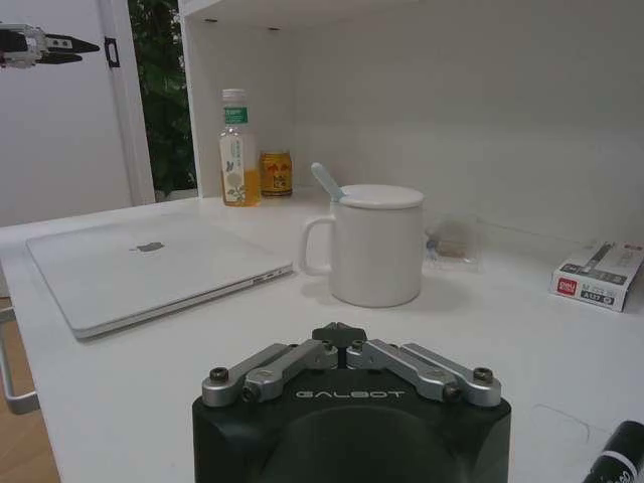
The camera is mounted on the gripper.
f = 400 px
What's the mug's width? -> 0.111 meters
what depth is the mug at -> 0.344 meters
Estimate depth: the small box. -> 0.360 meters
